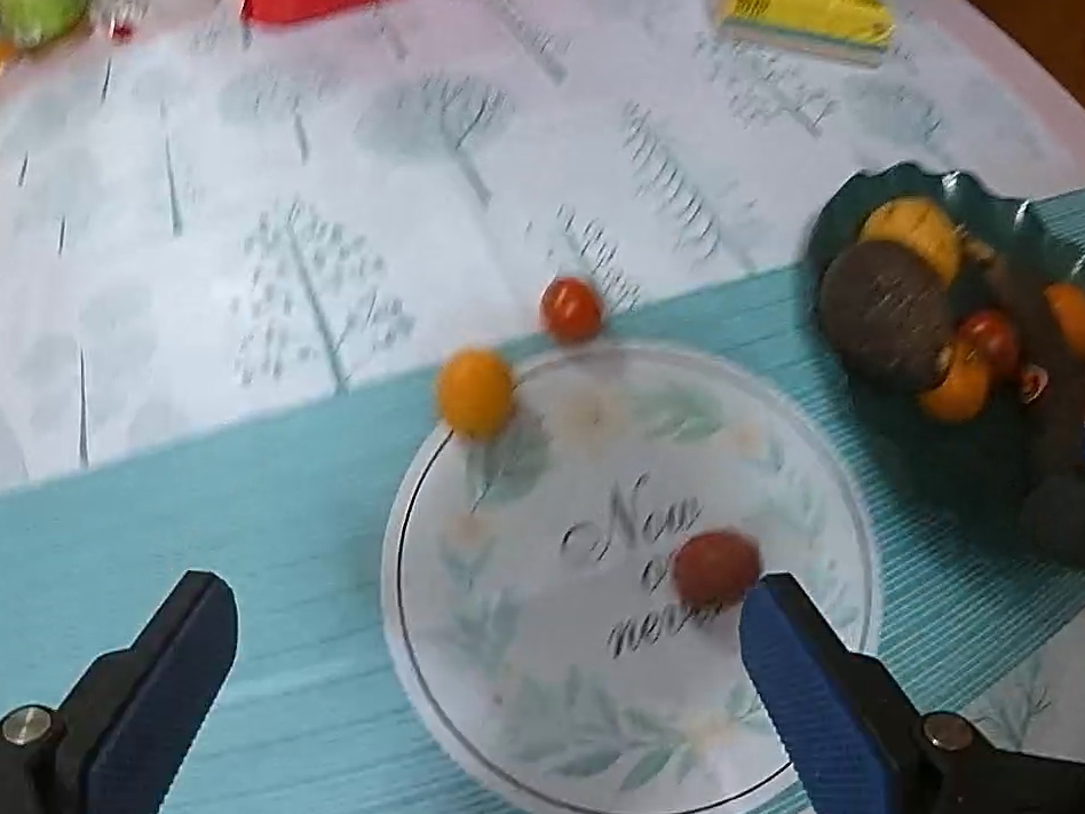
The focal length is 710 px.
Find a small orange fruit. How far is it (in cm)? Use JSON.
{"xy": [474, 389], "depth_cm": 27.0}
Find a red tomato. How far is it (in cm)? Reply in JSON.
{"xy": [989, 333], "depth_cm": 27.2}
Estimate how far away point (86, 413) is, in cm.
29.8
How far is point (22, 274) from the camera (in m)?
0.345
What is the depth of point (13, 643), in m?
0.240
